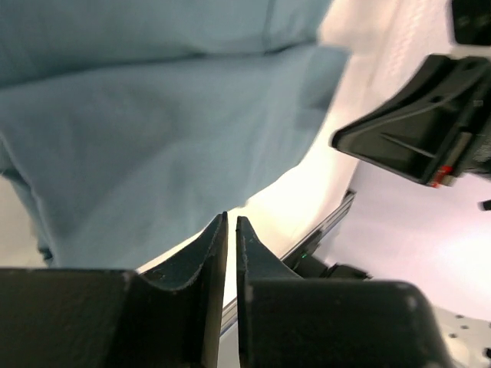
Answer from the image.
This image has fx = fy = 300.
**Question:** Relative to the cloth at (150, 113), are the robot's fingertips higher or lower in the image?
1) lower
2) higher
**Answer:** 1) lower

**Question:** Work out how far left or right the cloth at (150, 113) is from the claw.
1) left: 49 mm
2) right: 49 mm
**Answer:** 1) left: 49 mm

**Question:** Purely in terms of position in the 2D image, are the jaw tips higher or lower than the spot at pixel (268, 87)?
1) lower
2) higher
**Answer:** 1) lower

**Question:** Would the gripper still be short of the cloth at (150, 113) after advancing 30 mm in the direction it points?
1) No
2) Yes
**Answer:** 2) Yes

